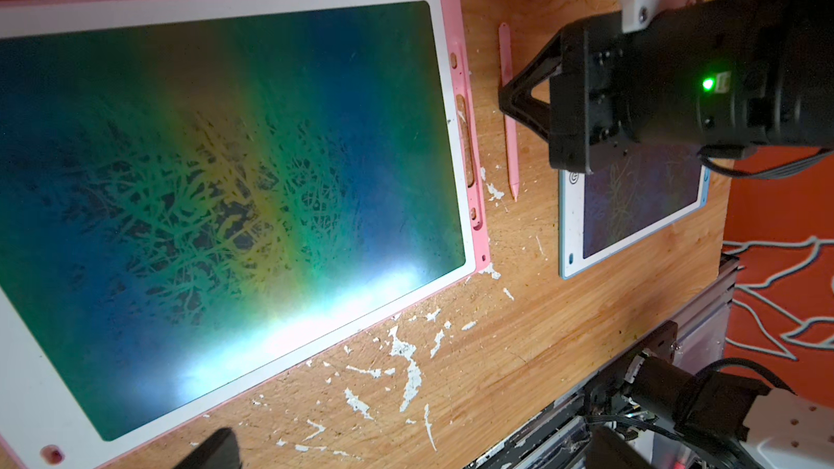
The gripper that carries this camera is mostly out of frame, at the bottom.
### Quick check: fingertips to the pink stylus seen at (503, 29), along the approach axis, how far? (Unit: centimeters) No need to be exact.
22 cm along the approach axis.

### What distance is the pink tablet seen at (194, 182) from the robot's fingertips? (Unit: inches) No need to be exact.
roughly 6 in

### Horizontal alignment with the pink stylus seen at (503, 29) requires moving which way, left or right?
Pretty sure it's right.

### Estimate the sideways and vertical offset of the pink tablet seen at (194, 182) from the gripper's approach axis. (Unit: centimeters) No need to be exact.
In the gripper frame, pointing the fingers straight at the pink tablet seen at (194, 182) calls for a shift of 11 cm to the left and 4 cm up.

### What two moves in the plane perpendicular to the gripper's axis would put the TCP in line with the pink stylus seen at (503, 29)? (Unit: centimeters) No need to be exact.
Go 7 cm to the right and 11 cm up.

